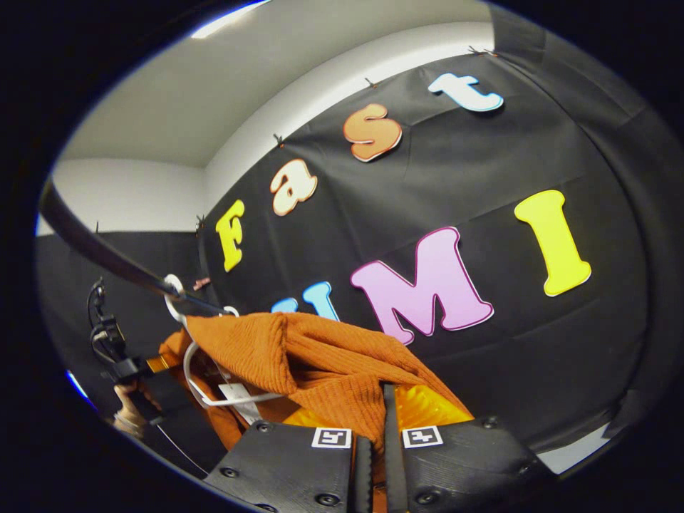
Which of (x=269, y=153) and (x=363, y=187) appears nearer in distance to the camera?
(x=363, y=187)

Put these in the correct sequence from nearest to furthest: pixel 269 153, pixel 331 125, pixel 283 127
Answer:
1. pixel 331 125
2. pixel 269 153
3. pixel 283 127

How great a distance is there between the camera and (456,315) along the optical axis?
0.516 m

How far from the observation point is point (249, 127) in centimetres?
172.0

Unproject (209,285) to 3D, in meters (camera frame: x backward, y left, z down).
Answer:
(-1.146, 0.773, 0.179)

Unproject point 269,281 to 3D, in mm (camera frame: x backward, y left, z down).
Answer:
(-896, 300, 115)

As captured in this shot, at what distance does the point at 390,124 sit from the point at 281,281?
2.535ft

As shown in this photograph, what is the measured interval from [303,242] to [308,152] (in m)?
0.432

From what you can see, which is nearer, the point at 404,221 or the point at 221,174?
the point at 404,221

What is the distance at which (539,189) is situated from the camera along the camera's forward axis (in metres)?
0.409

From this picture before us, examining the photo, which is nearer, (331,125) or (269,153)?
(331,125)

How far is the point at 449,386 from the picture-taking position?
500mm

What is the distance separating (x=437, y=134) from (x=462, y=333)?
67.8 cm

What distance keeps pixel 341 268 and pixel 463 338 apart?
0.439 meters

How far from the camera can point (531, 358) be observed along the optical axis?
383 mm

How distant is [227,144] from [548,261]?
104.82 inches

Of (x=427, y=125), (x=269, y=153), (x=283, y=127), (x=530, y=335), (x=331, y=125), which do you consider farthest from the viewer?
(x=283, y=127)

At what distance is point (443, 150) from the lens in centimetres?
56.6

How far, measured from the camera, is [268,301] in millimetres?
895

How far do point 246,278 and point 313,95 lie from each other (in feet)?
5.222

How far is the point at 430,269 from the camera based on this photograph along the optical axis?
56.2cm

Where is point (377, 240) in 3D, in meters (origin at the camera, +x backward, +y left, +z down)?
(-0.665, -0.104, -0.054)

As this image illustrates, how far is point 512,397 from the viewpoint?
1.270 feet
